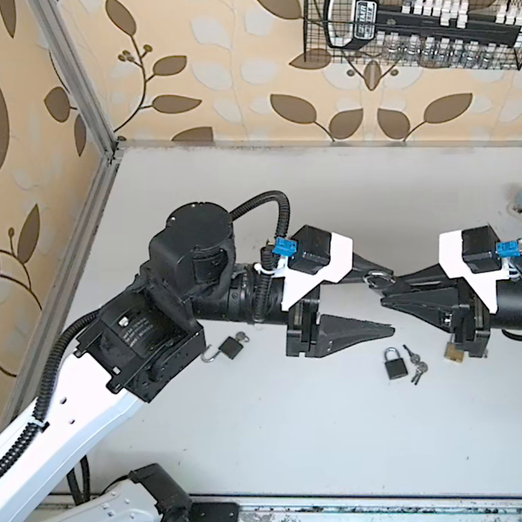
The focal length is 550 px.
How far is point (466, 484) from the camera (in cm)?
81.3
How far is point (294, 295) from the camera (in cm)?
50.8
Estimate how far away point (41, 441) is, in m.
0.420
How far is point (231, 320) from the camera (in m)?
0.519
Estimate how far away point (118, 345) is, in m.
0.460
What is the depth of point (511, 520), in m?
0.769
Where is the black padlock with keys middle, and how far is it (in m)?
(395, 368), 0.898 m
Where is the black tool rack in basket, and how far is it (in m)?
(354, 19), 0.864 m
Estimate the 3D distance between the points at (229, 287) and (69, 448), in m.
0.176
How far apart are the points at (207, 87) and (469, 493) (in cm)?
87.7
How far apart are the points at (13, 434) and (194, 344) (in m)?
0.147
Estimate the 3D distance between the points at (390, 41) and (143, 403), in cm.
65.1
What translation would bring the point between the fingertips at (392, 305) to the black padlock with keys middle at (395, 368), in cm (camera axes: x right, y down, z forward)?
4.2, 17.1, 35.7
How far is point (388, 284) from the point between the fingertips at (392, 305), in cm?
2.4
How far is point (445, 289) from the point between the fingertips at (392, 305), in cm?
5.6
